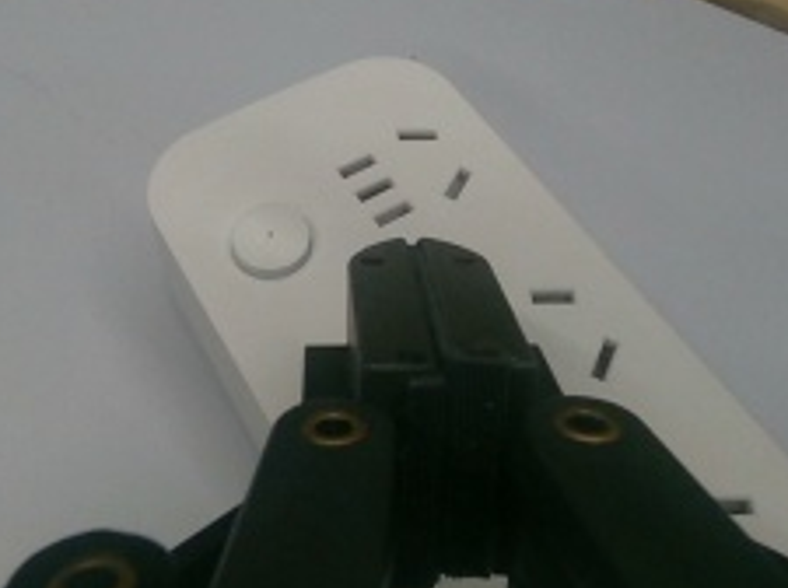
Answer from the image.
1. The spot occupied by the power strip at pixel (362, 159) is where the round switch button at pixel (271, 232) needs to end up; what move in the camera's left/right, up/down and forward/back directions gets it there? Give it in cm.
right by 1.7cm / up by 1.4cm / forward by 1.0cm
2. Is the 3cm opening of the gripper too small for the round switch button? (Y/N)
N
